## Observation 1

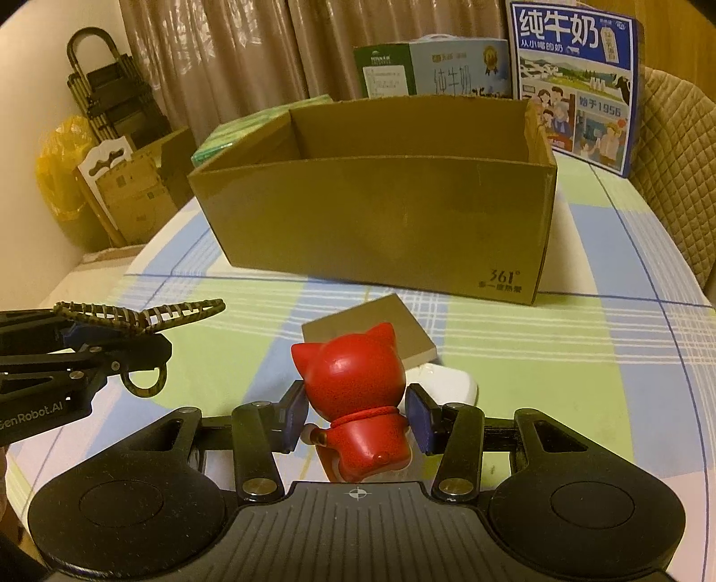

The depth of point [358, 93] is 123.6 centimetres.
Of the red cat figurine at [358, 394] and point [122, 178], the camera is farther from point [122, 178].
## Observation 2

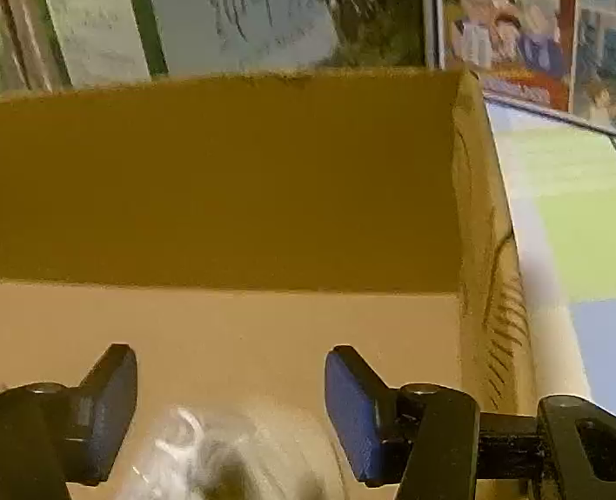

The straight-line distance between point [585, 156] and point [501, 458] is 38.3 centimetres.
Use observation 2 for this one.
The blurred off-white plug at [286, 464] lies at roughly 26.5 centimetres from the camera.
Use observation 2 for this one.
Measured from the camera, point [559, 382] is 28.9 centimetres away.
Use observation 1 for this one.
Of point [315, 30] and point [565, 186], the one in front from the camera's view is point [565, 186].
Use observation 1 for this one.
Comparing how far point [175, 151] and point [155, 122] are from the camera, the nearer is point [175, 151].
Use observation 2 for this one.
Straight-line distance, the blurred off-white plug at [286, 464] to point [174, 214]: 13.6 centimetres.
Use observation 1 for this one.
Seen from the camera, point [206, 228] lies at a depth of 47.9 centimetres.
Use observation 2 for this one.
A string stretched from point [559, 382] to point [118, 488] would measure 20.4 centimetres.
